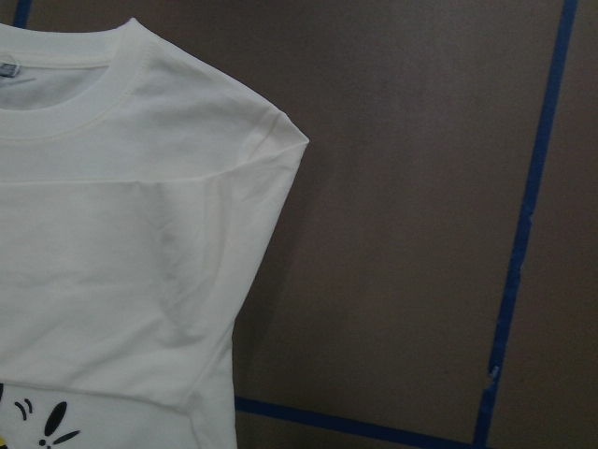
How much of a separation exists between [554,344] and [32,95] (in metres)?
0.426

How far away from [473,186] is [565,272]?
91mm

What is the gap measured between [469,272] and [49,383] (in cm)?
31.3

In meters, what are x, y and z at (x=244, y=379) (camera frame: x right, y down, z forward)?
(-0.041, 0.113, 0.314)

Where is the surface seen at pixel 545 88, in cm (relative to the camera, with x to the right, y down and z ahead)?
(18.0, -9.9, 31.7)

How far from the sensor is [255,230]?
0.312m

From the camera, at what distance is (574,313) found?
31.2 centimetres

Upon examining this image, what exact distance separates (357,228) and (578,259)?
0.531ft

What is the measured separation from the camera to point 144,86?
32.2 cm

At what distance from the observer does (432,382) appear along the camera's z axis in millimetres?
312

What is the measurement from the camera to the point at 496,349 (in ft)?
1.023

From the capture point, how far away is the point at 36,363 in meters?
0.310

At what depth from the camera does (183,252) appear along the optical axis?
31.6 centimetres

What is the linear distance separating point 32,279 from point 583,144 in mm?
414

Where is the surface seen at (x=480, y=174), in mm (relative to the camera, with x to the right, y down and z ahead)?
(132, -36, 316)

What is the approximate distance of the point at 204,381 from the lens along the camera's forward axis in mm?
309

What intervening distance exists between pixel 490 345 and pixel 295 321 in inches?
5.57

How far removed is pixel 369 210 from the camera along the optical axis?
0.317 m
